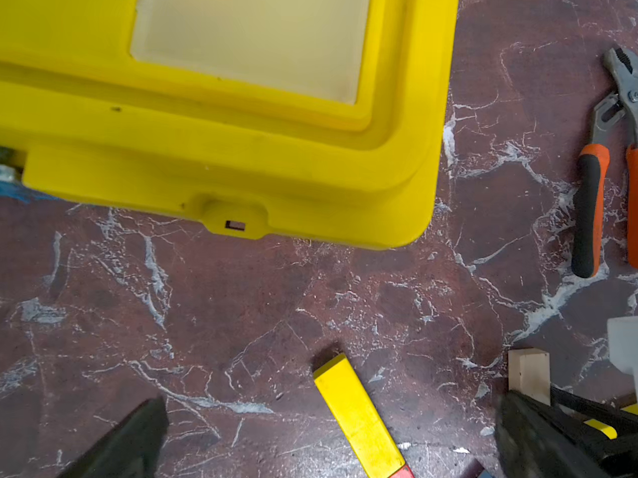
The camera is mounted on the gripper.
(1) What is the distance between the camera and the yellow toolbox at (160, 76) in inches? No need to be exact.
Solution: 4 inches
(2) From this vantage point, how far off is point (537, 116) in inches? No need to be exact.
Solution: 12 inches
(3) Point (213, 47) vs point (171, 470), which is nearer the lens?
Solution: point (213, 47)
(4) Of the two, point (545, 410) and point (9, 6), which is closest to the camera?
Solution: point (9, 6)
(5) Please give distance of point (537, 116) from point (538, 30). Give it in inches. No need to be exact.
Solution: 3 inches
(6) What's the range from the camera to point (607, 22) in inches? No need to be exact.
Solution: 12 inches
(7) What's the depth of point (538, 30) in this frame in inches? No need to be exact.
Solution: 12 inches
